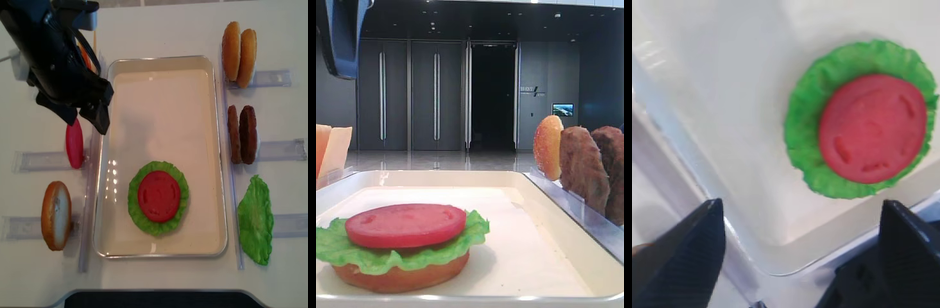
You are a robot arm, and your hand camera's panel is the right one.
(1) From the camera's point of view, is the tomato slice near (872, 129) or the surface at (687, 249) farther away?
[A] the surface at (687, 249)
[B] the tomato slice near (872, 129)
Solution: [B]
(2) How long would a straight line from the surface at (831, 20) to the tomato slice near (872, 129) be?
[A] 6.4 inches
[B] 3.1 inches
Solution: [B]
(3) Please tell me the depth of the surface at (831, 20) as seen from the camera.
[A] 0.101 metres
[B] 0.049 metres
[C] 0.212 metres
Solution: [C]
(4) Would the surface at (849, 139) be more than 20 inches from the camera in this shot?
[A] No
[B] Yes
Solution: [A]
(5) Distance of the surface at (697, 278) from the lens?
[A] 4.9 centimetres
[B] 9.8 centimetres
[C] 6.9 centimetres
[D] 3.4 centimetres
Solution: [B]
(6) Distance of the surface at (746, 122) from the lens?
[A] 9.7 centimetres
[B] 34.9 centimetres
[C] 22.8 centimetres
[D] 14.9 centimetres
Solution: [C]
